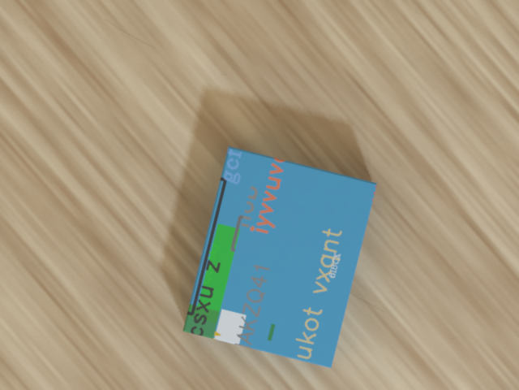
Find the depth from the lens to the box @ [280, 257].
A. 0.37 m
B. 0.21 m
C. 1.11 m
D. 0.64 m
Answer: D. 0.64 m
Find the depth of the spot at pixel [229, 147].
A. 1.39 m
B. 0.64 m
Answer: B. 0.64 m
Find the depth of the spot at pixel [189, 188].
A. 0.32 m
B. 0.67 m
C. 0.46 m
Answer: B. 0.67 m
